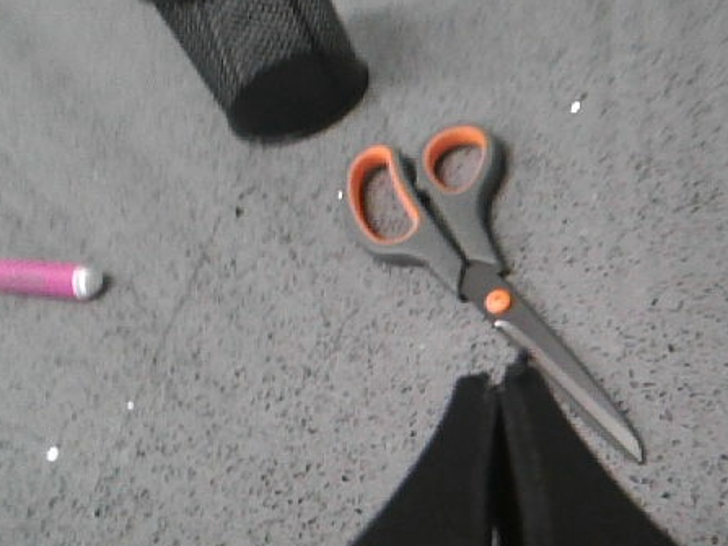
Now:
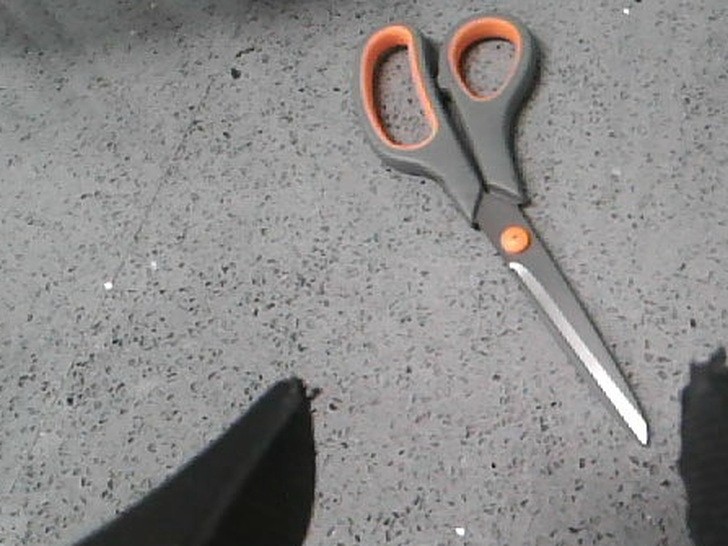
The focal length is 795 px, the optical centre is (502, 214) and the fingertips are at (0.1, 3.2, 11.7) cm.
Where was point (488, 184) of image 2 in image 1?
[469, 259]
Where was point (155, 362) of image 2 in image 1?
[176, 465]
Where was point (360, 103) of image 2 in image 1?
[350, 215]
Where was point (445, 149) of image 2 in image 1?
[428, 238]
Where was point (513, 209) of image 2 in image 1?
[494, 276]
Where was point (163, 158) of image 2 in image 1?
[177, 291]
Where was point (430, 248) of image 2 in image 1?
[424, 324]
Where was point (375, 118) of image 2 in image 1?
[364, 224]
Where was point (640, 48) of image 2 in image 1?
[591, 132]
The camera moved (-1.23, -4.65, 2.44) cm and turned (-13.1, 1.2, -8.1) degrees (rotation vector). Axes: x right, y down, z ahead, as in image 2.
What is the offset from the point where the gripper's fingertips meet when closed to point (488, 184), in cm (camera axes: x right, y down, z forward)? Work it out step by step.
In image 1: (469, 259)
Lens distortion: small
Without the rotation = (469, 259) rotated by (13.1, -1.2, 8.1) degrees = (459, 70)
Disparity in y = 70 - 184 = -114 px
Pixels from centre = 70 - 214 = -144 px
Depth = (focal length * move down - pixels from centre * move ahead) / disparity = (795 * (-4.65) - (-144) * 2.44) / (-114) = (-3696.75 - (-351.36)) / (-114) = -3345.39 / (-114) = 29.3 cm
Right of the camera = (x - centre x) * depth / focal length = (488 - 502) * 29.3 / 795 = -0.5 cm
Down from the camera = (y - centre y) * depth / focal length = (184 - 214) * 29.3 / 795 = -1.1 cm
Offset = (right, down, depth) - fingertips = (-0.5, -1.1, 29.3) - (0.1, 3.2, 11.7) = (-0.6, -4.3, 17.6) cm
Would closing now pinch that exact spot? no
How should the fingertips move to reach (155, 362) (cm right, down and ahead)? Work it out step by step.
In image 1: (176, 465)
Lens distortion: small
Without the rotation = (176, 465) rotated by (13.1, -1.2, 8.1) degrees = (150, 230)
Disparity in y = 230 - 362 = -132 px
Pixels from centre = 230 - 214 = 16 px
Depth = (focal length * move down - pixels from centre * move ahead) / disparity = (795 * (-4.65) - 16 * 2.44) / (-132) = (-3696.75 - 39.04) / (-132) = -3735.79 / (-132) = 28.3 cm
Right of the camera ≈ -12.2 cm
Down from the camera ≈ 5.2 cm
Offset = (right, down, depth) - fingertips = (-12.2, 5.2, 28.3) - (0.1, 3.2, 11.7) = (-12.3, 2.0, 16.6) cm
Would closing now pinch that exact spot? no
